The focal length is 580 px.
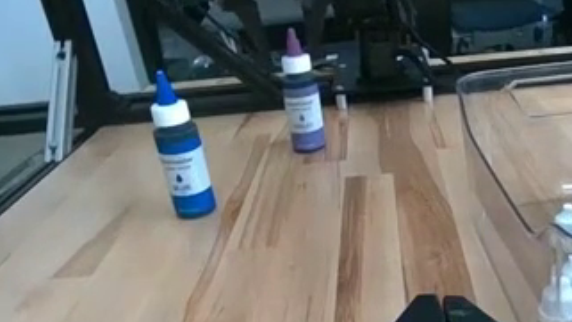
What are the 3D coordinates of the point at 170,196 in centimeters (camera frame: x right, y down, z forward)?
(-10.3, 3.4, 55.9)

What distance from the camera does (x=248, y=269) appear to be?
1.364 feet

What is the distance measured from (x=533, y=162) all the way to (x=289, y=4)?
0.896 feet

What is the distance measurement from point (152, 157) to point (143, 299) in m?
0.283

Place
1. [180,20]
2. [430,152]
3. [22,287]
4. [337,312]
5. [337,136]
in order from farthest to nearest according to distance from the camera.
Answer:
[180,20] → [337,136] → [430,152] → [22,287] → [337,312]

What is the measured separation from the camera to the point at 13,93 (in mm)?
2986

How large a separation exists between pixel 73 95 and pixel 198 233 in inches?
13.54

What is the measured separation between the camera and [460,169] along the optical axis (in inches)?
20.15

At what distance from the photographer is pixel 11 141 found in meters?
0.828

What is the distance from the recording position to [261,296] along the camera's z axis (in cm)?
38.3

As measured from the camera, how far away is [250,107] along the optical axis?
30.67 inches

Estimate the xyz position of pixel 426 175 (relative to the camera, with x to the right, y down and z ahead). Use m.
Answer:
(0.128, 0.013, 0.511)

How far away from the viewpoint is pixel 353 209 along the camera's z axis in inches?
18.73

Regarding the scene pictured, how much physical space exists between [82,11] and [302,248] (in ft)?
1.533

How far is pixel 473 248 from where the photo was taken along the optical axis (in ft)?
1.282

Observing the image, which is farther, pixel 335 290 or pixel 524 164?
pixel 524 164

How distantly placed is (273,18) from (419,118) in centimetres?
19.9

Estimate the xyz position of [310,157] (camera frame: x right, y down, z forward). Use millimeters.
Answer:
(27, -3, 595)

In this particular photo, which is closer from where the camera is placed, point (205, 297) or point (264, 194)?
point (205, 297)

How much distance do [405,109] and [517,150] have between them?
184mm

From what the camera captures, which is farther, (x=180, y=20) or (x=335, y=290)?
(x=180, y=20)

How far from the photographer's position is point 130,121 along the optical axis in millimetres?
801

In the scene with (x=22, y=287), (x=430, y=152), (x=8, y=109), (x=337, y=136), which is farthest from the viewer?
(x=8, y=109)
